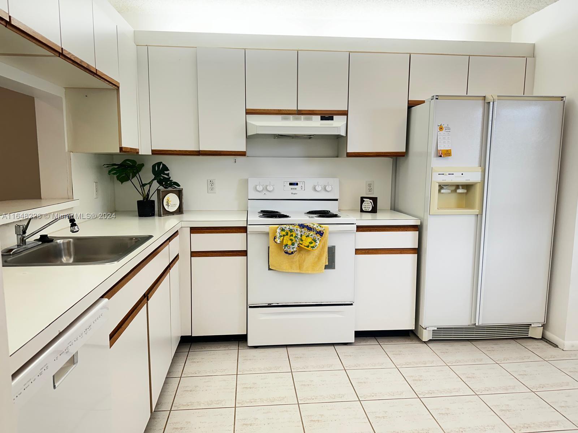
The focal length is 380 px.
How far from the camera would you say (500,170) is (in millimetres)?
2613

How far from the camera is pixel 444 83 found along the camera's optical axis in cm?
294

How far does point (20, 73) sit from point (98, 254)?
3.14 ft

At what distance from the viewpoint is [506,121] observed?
8.47 feet

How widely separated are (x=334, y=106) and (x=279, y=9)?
2.80 feet

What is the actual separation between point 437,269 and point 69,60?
2.49 meters

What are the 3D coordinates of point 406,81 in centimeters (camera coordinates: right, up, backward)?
(89, 103, -291)

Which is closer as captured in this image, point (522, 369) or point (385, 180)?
point (522, 369)

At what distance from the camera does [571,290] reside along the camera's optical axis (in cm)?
262

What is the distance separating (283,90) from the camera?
283 cm

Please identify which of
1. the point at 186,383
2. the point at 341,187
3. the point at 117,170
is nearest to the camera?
the point at 186,383

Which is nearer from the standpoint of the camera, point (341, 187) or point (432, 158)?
point (432, 158)

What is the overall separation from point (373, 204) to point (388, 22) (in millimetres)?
1514

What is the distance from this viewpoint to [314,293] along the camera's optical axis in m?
2.67

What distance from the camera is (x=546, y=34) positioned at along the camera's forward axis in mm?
2836

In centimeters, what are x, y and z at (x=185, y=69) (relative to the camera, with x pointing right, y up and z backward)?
(-75, 107, -279)

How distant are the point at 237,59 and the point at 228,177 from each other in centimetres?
93

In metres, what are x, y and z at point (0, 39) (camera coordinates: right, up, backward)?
(-1.04, 0.64, -1.38)

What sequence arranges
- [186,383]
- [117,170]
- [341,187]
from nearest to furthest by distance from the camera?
[186,383], [117,170], [341,187]

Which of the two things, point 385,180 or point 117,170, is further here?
point 385,180

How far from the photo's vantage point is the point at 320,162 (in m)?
3.26

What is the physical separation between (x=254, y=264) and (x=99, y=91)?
4.78 ft

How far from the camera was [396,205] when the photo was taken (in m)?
3.30
